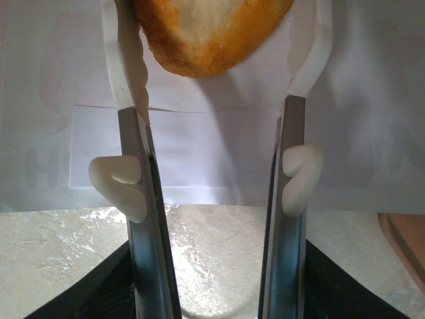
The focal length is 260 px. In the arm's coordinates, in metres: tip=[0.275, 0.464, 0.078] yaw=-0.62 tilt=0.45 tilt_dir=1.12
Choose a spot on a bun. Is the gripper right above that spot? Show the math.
Bun: pixel (216, 66)
Going straight down, the gripper lands at: (225, 206)
Offset right in the image: about -0.002 m
Offset up in the image: about 0.075 m
Image right, in the arm's axes = (cos(yaw), sin(yaw)) = (cos(-0.62), sin(-0.62)) = (0.814, -0.581)
Image up, in the arm's axes = (-sin(yaw), cos(yaw)) = (0.581, 0.814)
Move = offset right * image right + offset up * image up = -0.002 * (0.814, -0.581) + 0.075 * (0.581, 0.814) = (0.042, 0.062) m
New position = tip + move = (0.275, 0.464) + (0.042, 0.062) = (0.317, 0.526) m
Length of the move = sqrt(0.042^2 + 0.062^2) = 0.075 m
Lined up (within 0.02 m)? 0.075 >= 0.02, so no
